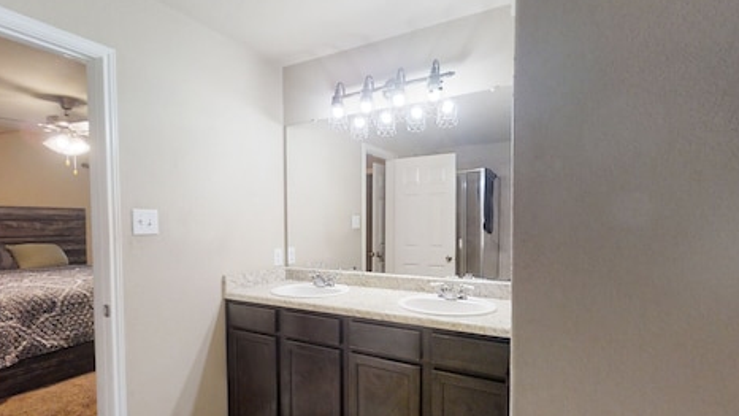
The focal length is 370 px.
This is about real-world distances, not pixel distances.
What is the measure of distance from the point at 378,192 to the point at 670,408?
1.94m

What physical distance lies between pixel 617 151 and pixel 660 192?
96mm

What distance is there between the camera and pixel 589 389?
67 centimetres

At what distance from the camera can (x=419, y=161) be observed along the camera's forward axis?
2.34 metres

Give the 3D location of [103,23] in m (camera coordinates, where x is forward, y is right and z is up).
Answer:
(1.63, -1.14, 0.78)

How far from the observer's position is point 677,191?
0.63 meters

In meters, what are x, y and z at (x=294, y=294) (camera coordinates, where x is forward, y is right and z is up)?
(2.11, -0.44, -0.51)

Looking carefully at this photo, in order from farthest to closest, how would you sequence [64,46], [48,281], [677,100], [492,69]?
[48,281], [492,69], [64,46], [677,100]

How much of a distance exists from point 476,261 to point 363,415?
101 cm

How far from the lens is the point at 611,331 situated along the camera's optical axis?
660mm

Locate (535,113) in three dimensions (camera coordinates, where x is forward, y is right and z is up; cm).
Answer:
(74, 32, 18)

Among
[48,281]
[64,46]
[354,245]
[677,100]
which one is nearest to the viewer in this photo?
[677,100]

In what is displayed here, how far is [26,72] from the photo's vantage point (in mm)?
2725

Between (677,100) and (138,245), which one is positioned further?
(138,245)

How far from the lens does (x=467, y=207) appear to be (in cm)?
218

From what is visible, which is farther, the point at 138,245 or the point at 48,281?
the point at 48,281

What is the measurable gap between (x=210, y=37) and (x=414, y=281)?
1.80 meters

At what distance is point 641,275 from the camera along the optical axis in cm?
64

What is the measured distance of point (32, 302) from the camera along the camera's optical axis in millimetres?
2705

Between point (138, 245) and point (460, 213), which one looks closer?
point (138, 245)

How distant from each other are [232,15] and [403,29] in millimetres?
921

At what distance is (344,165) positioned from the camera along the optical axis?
2.58m

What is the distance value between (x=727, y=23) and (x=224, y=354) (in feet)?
7.82
